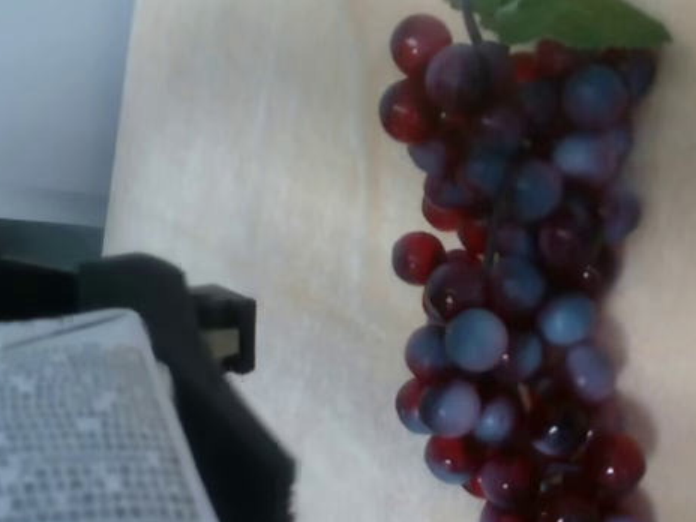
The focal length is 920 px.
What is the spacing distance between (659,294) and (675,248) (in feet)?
0.060

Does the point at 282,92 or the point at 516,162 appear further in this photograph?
the point at 282,92

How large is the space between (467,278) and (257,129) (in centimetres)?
34.7

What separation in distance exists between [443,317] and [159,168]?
20.38 inches

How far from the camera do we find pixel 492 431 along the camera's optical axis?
327 mm

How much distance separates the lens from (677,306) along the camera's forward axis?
33.3 cm

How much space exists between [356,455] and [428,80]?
0.252m

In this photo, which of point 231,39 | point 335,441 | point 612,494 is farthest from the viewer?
point 231,39

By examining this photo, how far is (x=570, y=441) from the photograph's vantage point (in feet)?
1.078

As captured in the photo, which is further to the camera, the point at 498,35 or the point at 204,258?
the point at 204,258

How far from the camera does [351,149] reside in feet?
1.787

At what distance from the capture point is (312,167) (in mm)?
582

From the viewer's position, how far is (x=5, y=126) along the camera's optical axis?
0.862 metres

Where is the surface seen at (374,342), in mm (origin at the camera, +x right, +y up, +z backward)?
(14, -45, -505)

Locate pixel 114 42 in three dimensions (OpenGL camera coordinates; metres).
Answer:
(-0.215, 0.201, -0.882)

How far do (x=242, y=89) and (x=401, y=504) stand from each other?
341mm

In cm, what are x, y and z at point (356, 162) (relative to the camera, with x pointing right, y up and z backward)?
(0.5, 5.7, -53.8)

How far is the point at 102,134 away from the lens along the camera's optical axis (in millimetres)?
906

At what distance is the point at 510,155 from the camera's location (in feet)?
1.127

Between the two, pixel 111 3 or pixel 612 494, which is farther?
pixel 111 3

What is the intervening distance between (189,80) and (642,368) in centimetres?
52.0

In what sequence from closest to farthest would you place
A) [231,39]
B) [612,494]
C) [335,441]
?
[612,494] → [335,441] → [231,39]

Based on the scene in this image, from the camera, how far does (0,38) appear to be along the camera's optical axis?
2.741ft
